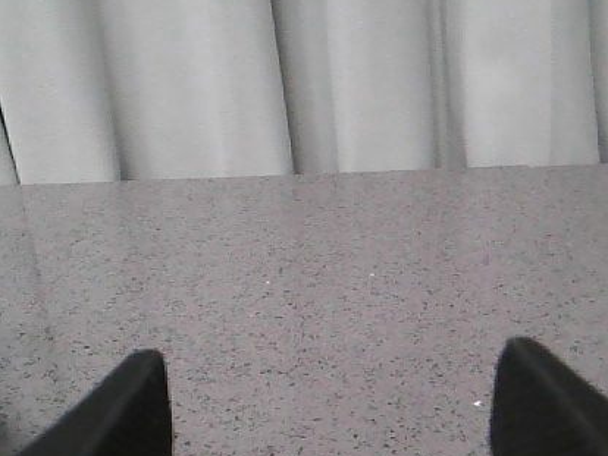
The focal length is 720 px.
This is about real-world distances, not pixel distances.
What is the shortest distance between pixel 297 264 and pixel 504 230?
167 millimetres

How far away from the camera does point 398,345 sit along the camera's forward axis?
43.1 cm

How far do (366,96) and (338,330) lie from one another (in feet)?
0.943

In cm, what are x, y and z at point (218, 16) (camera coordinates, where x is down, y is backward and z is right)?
(-18.7, -63.3, -7.6)

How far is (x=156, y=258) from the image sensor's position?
0.551m

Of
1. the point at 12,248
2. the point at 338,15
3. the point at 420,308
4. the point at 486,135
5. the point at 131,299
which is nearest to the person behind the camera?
the point at 420,308

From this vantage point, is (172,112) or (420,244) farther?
(172,112)

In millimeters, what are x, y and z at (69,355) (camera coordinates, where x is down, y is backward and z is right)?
(77, -444, -141)

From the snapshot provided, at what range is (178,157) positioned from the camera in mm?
715

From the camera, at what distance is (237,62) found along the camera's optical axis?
651 mm

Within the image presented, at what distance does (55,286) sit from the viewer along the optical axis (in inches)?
20.57

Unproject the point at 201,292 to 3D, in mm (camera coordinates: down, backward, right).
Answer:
(44, -501, -70)

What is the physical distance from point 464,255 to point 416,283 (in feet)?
0.177

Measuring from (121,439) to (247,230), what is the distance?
495mm

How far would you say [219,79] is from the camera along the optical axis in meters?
0.658

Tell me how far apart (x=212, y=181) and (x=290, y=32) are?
158 millimetres

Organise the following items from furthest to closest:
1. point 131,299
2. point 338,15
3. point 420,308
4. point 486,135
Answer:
1. point 486,135
2. point 338,15
3. point 131,299
4. point 420,308

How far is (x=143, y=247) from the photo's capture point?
1.871 feet

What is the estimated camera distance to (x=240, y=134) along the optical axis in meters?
0.682

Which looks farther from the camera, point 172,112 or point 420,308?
point 172,112

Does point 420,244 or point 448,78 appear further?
point 448,78

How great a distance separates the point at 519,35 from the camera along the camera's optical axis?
634mm

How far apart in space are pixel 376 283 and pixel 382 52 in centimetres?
25.1
